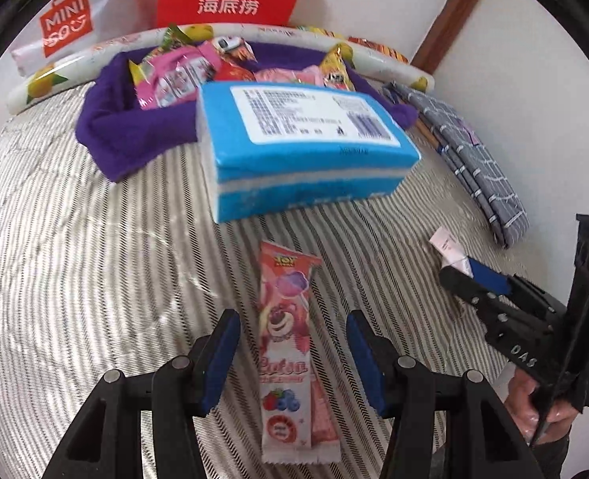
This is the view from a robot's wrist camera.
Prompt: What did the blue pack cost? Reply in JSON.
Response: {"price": null, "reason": "can't tell from the photo"}

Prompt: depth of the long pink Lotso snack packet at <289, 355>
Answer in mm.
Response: 98 mm

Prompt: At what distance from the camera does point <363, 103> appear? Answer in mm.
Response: 176 mm

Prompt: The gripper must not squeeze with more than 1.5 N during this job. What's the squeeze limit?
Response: 1.5 N

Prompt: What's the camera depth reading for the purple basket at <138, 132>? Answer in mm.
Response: 139 mm

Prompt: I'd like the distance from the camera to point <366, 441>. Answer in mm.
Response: 106 mm

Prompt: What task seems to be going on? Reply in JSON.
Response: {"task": "picking up a snack packet with a gripper"}

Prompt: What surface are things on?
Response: They are on a light, striped, ribbed-looking cloth.

